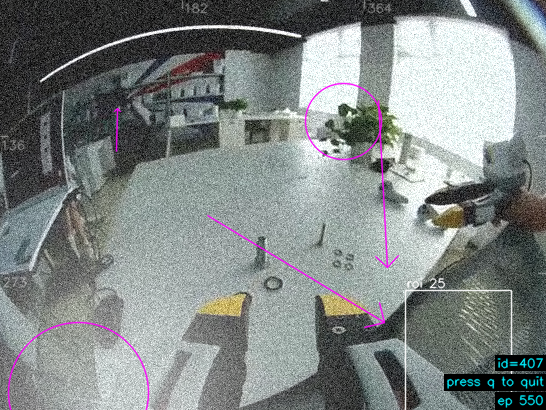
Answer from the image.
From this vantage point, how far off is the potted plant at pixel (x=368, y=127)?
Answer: 85.6 centimeters
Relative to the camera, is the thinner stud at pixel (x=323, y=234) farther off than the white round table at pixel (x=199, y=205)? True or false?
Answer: False
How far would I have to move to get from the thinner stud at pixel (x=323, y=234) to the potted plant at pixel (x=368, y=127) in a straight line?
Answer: 73.1 centimeters
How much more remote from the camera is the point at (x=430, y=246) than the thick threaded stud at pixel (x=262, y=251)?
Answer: 6.1 centimeters
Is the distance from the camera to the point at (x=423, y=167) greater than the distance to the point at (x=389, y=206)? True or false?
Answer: True
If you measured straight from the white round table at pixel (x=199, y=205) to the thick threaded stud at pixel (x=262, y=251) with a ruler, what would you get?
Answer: 30.1 centimeters
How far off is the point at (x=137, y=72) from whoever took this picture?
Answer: 350.6 centimeters
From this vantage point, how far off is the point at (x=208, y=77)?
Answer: 441.9 centimeters
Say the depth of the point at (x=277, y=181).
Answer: 72.0 centimeters
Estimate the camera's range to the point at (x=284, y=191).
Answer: 65.0 centimeters
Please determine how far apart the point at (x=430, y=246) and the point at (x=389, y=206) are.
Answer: 21.2 centimeters
